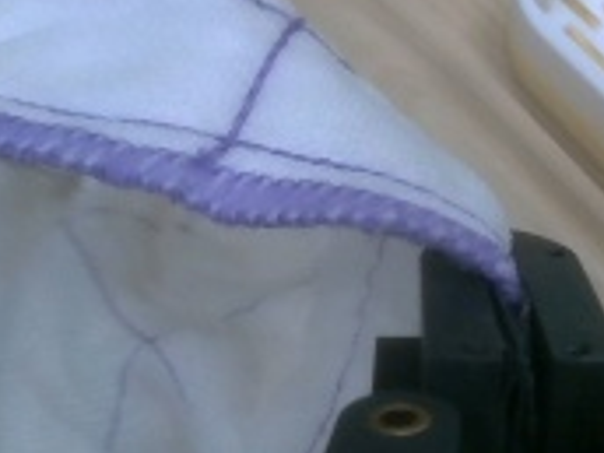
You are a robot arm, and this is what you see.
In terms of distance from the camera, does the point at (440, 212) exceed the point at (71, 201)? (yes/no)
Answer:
no
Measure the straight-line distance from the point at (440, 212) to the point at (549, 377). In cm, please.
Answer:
2.6
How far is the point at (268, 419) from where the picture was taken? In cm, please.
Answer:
18.4
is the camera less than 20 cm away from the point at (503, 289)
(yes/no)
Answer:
yes
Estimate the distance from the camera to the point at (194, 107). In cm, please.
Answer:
9.8
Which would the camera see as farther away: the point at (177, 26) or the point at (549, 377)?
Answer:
point at (177, 26)
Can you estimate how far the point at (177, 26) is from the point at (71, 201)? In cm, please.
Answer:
10.6
